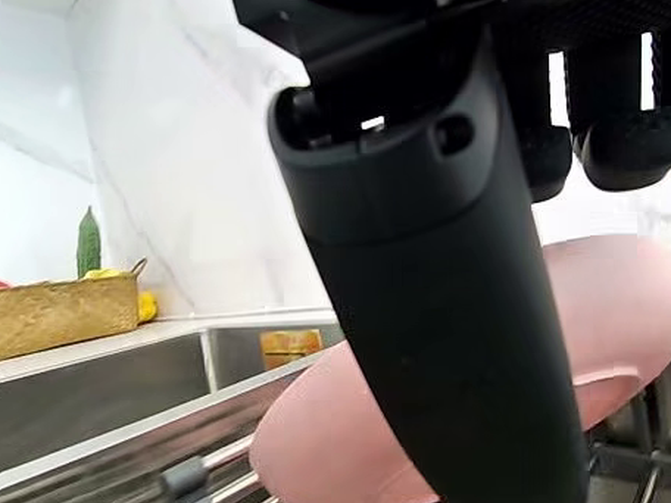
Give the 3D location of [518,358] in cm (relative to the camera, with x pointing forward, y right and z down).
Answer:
(5.7, 2.4, 1.4)

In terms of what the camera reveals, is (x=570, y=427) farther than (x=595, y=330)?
No

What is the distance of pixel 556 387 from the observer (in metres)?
0.06

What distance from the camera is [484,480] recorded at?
2.61 inches

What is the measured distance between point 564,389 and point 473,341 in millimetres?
18

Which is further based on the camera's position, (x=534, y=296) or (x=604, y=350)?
(x=604, y=350)

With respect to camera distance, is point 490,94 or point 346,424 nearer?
point 490,94

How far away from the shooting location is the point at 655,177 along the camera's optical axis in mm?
91

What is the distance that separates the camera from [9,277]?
872mm

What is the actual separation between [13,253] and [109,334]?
0.27 m

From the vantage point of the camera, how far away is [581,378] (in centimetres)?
14.1

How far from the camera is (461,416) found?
0.202ft

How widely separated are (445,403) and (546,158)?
0.07 meters

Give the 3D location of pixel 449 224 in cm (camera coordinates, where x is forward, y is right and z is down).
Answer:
(5.0, 1.3, -0.3)

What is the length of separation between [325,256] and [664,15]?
0.208 feet

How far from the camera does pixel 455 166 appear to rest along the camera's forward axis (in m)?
0.05

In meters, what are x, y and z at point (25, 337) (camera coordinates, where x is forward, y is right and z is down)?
(0.723, -0.457, 0.127)

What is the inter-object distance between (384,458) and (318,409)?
0.03 m

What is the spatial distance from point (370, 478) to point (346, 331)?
11.8cm

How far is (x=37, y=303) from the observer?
732mm

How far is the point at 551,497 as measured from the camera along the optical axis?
67mm
